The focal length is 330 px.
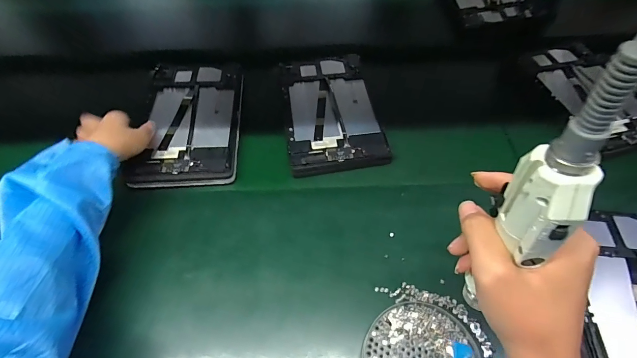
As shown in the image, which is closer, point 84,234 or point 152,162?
point 84,234

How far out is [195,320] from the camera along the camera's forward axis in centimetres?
37.2

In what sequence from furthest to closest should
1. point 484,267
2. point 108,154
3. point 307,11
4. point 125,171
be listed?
1. point 307,11
2. point 125,171
3. point 108,154
4. point 484,267

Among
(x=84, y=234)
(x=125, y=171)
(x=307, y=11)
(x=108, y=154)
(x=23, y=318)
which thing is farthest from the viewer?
(x=307, y=11)

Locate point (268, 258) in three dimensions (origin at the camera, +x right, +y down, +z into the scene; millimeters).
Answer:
(-63, 101, 412)

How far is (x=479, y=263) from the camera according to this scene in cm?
20.5

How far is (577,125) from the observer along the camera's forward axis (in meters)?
0.144

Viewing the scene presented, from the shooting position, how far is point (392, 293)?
0.383 m

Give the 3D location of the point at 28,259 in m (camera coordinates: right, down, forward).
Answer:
(-0.253, 0.070, 0.284)

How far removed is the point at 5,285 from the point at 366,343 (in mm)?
328

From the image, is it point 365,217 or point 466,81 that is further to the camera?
point 466,81

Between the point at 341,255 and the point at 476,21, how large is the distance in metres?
0.560

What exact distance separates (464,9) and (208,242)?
0.678 metres

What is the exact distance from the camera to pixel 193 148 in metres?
0.484

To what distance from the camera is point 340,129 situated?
503 mm

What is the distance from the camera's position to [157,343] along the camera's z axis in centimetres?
35.7

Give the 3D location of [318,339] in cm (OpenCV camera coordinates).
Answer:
(0.0, 17.9, 36.2)

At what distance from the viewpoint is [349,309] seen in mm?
379

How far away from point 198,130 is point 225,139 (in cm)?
5.0

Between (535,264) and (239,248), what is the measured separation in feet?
1.055

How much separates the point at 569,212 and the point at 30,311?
1.277 ft

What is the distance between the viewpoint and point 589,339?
31.1 centimetres
